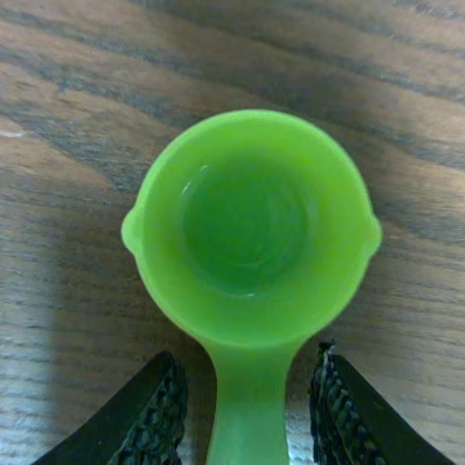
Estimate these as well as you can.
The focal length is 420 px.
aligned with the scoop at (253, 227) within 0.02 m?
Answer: no
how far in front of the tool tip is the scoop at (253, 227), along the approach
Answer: 0.014 m
